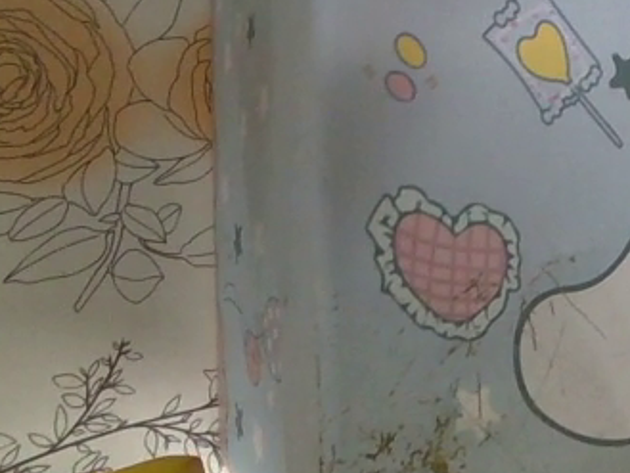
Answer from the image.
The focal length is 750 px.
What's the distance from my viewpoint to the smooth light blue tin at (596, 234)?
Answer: 3.5 in
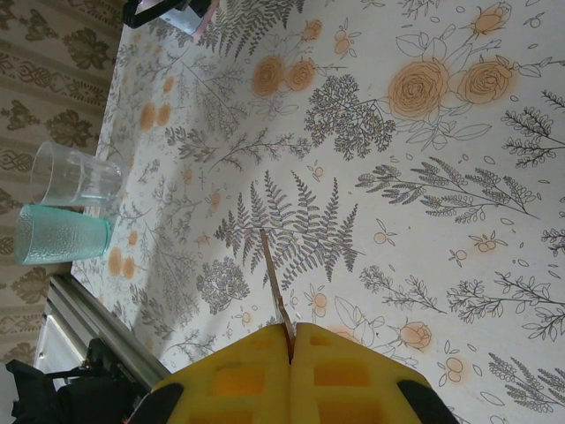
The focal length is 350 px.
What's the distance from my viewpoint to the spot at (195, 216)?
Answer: 14.6 in
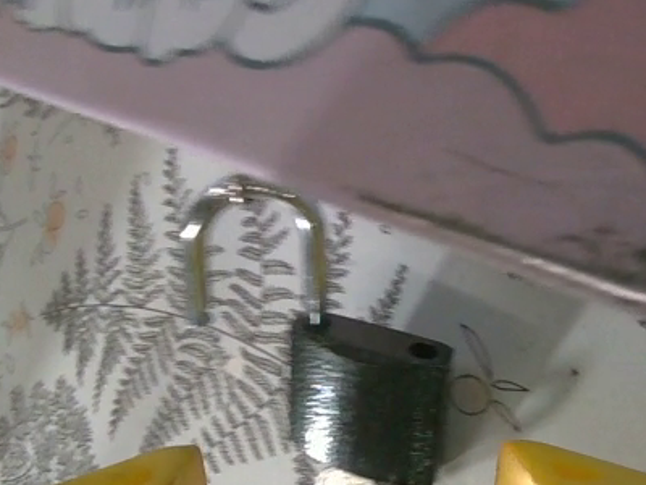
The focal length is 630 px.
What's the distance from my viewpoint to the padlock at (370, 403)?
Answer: 4.6 in
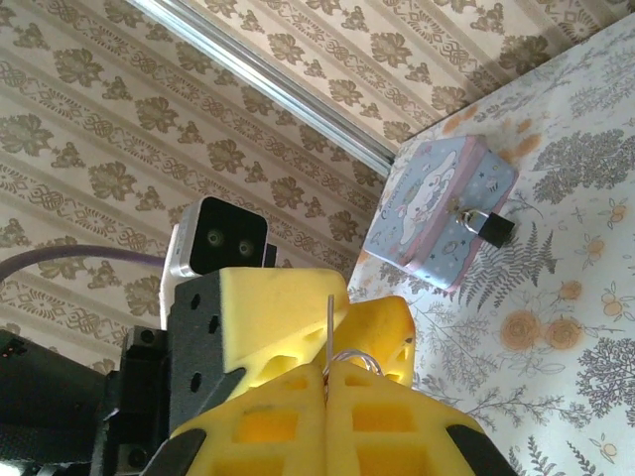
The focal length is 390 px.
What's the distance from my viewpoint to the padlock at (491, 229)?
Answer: 16.8 in
